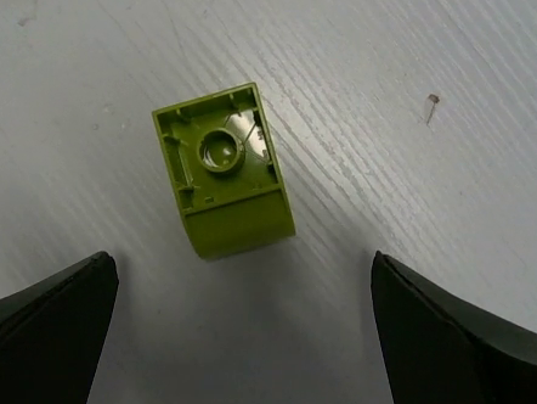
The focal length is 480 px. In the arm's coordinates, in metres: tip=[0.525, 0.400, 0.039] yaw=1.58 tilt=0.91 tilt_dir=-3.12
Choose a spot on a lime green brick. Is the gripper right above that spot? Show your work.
Lime green brick: pixel (215, 136)
Going straight down, the gripper lands at: (244, 261)
Offset right in the image ≈ -0.008 m
Offset up in the image ≈ 0.038 m
Image right, in the arm's axes = (cos(yaw), sin(yaw)) = (cos(1.58), sin(1.58)) = (-0.009, 1.000)
Image up, in the arm's axes = (-sin(yaw), cos(yaw)) = (-1.000, -0.009)
Move = offset right * image right + offset up * image up = -0.008 * (-0.009, 1.000) + 0.038 * (-1.000, -0.009) = (-0.038, -0.008) m
New position = tip + move = (0.525, 0.400) + (-0.038, -0.008) = (0.487, 0.392) m
Distance to move = sqrt((-0.038)^2 + (-0.008)^2) = 0.039 m
Lined up (within 0.02 m)? 0.039 >= 0.02, so no
